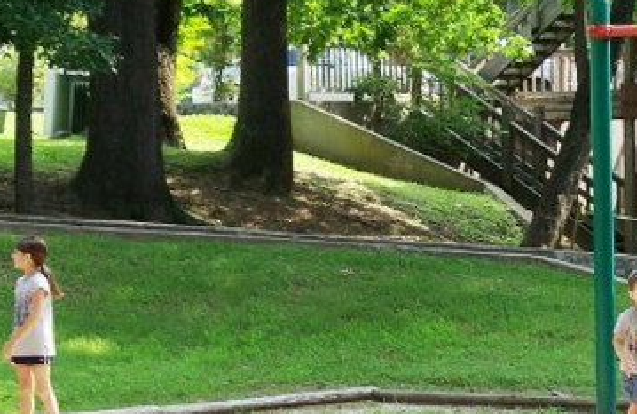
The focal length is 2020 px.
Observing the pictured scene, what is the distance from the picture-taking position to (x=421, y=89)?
137 ft

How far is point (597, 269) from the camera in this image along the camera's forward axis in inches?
599

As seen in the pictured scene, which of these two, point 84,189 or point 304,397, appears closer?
point 304,397

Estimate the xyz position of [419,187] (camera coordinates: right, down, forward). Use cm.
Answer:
(188, -36, 3768)

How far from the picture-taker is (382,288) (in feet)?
72.8

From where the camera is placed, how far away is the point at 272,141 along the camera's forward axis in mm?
32548

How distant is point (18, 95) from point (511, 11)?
1924 centimetres

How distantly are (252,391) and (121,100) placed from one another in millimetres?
11112

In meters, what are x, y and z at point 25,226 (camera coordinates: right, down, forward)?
(-3.28, 0.22, 22.94)

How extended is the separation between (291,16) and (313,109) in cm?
466

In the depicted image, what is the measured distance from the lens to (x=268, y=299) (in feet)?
70.4

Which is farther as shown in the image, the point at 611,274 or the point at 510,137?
the point at 510,137

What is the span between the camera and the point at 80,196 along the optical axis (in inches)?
1100

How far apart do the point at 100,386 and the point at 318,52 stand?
67.2ft

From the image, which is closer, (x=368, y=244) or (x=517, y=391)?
(x=517, y=391)

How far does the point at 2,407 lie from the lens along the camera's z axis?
51.6ft

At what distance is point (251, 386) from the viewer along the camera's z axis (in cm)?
1755

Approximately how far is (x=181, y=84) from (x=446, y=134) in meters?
32.5

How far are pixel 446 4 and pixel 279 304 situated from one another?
15525 mm

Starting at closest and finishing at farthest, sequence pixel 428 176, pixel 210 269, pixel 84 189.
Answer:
1. pixel 210 269
2. pixel 84 189
3. pixel 428 176

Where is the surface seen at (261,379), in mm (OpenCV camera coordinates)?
(-499, 1520, 17982)

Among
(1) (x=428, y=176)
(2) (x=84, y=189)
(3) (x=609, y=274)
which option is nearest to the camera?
(3) (x=609, y=274)

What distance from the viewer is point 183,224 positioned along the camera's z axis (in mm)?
27526
